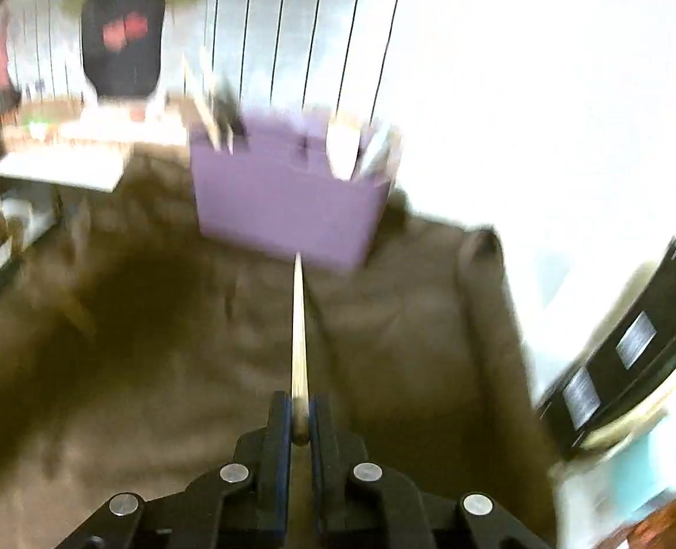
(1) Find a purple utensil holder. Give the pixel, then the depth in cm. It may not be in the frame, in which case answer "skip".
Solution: (x=284, y=199), 30.7 centimeters
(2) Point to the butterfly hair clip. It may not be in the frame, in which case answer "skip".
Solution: skip
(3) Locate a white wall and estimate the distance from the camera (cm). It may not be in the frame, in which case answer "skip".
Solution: (x=507, y=88), 32.7 centimeters
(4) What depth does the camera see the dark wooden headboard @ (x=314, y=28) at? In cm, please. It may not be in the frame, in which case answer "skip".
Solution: skip
